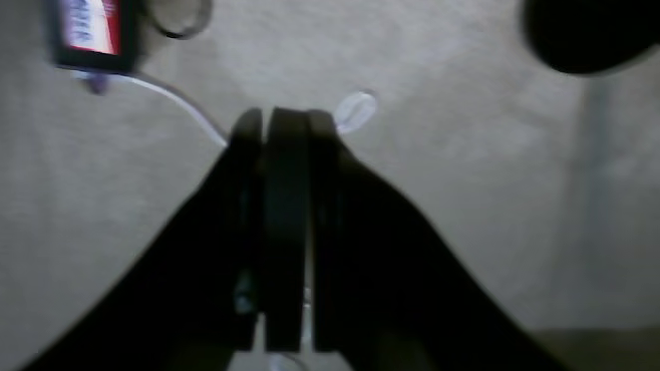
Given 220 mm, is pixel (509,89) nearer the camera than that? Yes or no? No.
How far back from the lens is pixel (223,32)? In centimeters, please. 36.9
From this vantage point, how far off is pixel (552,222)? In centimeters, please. 49.7
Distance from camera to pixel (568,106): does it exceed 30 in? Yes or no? No.
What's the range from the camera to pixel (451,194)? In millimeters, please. 467
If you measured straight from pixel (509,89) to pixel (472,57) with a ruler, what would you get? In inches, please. 1.6
